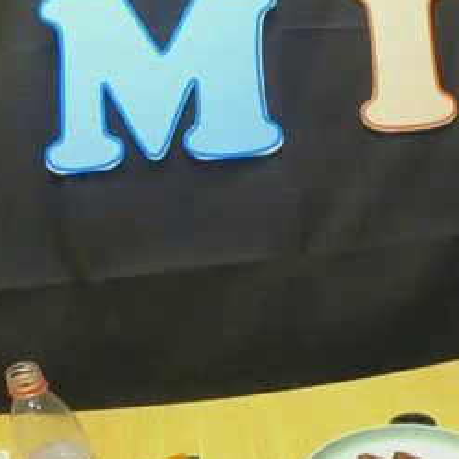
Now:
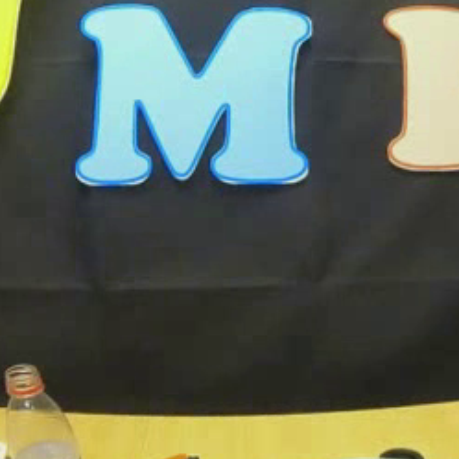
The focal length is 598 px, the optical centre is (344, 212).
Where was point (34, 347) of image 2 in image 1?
[25, 346]
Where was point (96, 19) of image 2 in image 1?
[54, 4]
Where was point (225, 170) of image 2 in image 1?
[199, 146]
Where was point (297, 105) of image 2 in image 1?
[266, 75]
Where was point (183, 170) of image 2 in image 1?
[156, 150]
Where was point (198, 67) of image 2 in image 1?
[162, 44]
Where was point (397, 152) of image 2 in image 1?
[370, 114]
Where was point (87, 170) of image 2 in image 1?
[57, 159]
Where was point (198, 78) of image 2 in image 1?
[163, 55]
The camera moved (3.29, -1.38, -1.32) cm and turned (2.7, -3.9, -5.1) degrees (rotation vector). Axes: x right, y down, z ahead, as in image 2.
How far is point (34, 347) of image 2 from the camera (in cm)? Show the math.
Match in image 1: (25, 346)
Lens distortion: too large to triangulate
Depth ~ 83.8 cm
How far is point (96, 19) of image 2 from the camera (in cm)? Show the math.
Match in image 1: (54, 4)
Lens distortion: too large to triangulate
Depth ~ 83.8 cm
